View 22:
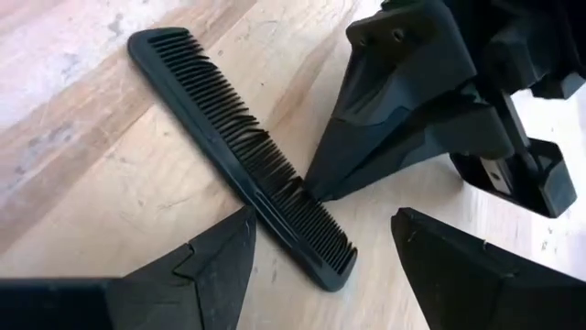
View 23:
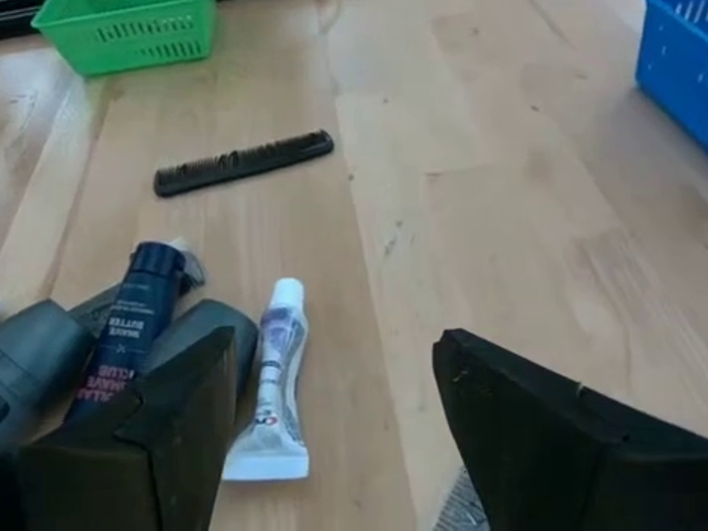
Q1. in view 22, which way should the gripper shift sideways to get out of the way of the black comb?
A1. Right

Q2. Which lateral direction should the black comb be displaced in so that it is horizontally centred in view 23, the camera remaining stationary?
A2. Right

